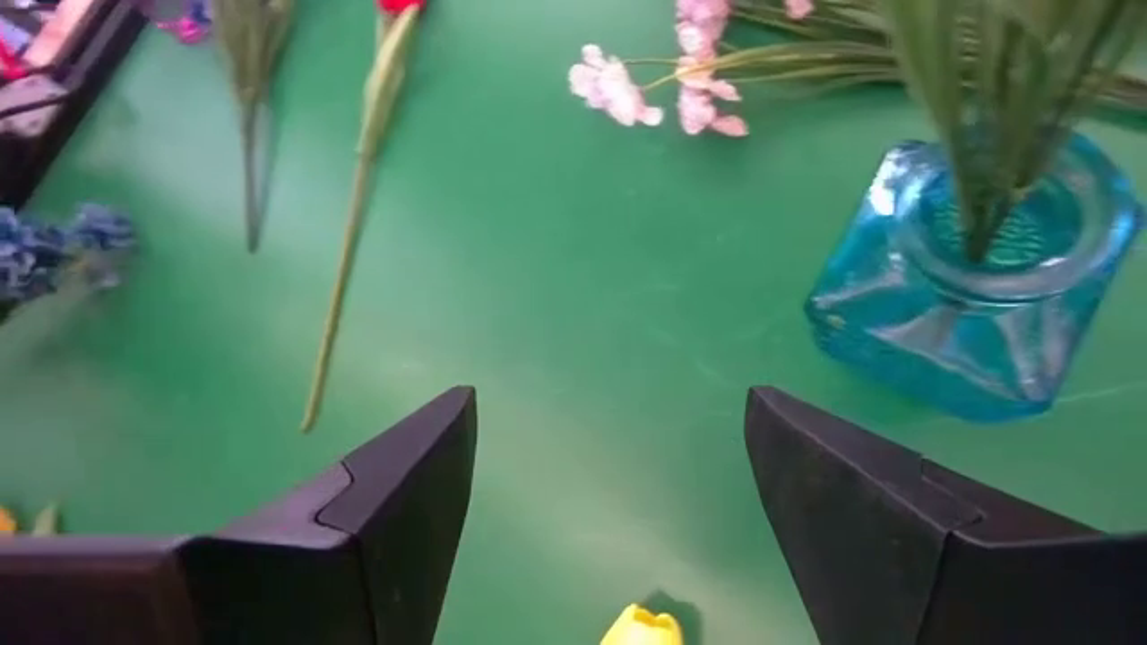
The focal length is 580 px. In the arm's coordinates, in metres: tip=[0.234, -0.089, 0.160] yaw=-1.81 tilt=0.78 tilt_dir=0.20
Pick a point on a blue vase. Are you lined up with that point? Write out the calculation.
Blue vase: at (961, 330)
Where the gripper would land if lowered vertically: (740, 472)
Error right in the picture ≈ 0.071 m
Error up in the picture ≈ 0.029 m
Picture right, in the arm's axes = (cos(yaw), sin(yaw)) = (cos(-1.81), sin(-1.81)) = (-0.237, -0.972)
Picture up, in the arm's axes = (-sin(yaw), cos(yaw)) = (0.972, -0.237)
Move = error right · picture right + error up · picture up = 0.071 · (-0.237, -0.972) + 0.029 · (0.972, -0.237) = (0.011, -0.076) m
Target = tip + move = (0.234, -0.089) + (0.011, -0.076) = (0.245, -0.165) m
Distance to move = √(0.011² + (-0.076)²) = 0.077 m
Lined up (within 0.02 m)? 0.077 ≥ 0.02, so no
